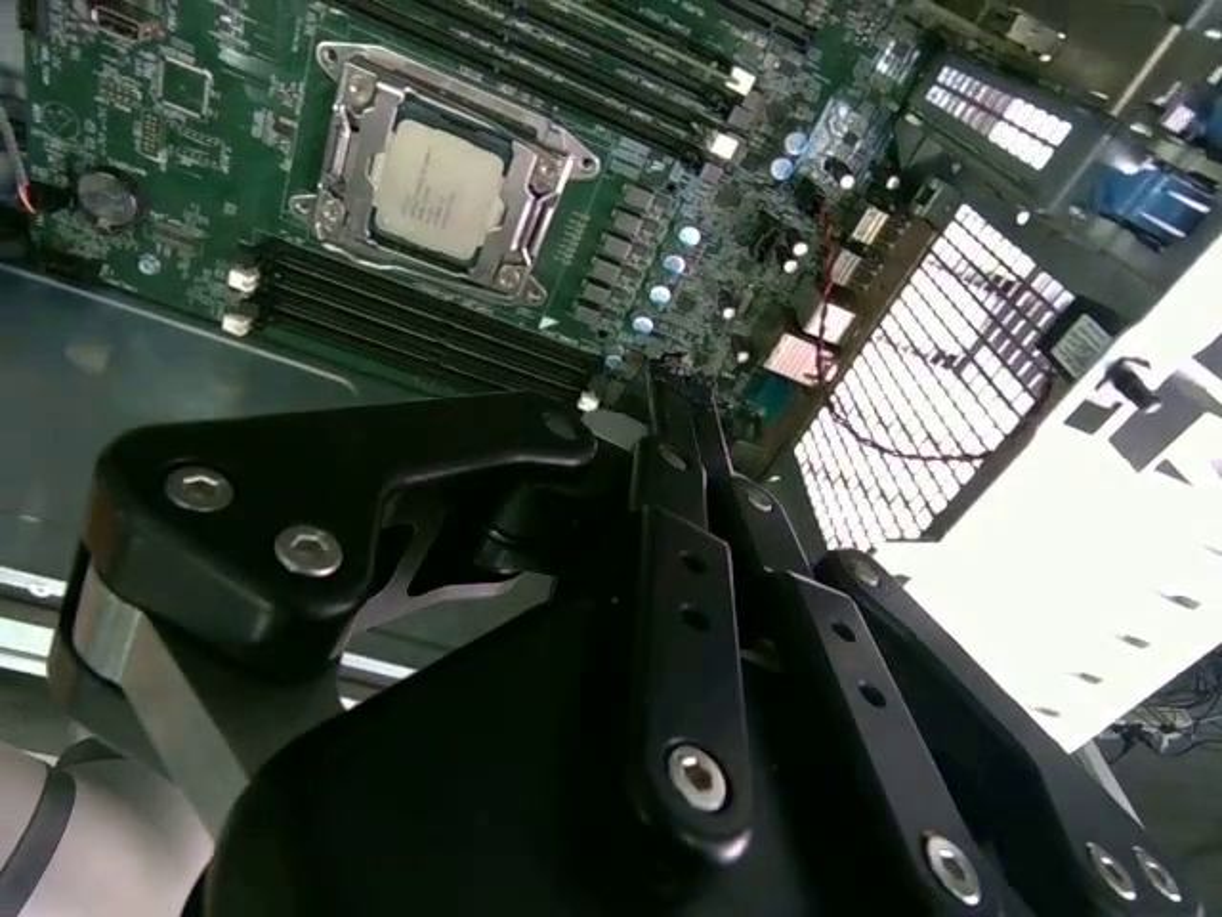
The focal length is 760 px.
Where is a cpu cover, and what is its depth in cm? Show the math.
Location: (348, 142)
Endpoints: (394, 270), (468, 85)
Size in pixels = sqrt((468 - 394)^2 + (270 - 85)^2) = 199 px
Actual size ≈ 7.4 cm
Distance = focal length * actual size / size in pixels = 760 * 7.4 / 199 = 28.3 cm
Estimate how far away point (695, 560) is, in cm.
9.4
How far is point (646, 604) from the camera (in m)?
0.08
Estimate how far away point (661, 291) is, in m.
0.30
